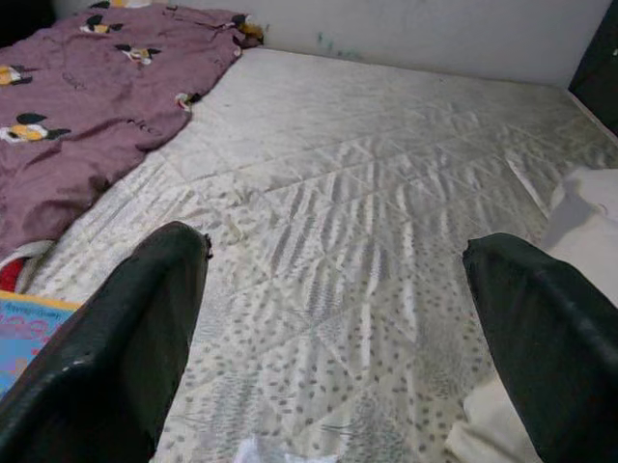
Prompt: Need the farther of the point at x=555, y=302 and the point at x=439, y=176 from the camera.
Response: point at x=439, y=176

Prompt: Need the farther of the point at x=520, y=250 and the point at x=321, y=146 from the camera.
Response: point at x=321, y=146

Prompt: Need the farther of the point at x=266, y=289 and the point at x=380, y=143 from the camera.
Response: point at x=380, y=143

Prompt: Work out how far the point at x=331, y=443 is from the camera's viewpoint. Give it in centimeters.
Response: 39.4

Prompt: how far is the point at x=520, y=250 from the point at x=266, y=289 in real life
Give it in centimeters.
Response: 47.2

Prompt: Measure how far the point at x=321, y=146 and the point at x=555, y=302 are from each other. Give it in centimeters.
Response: 80.4

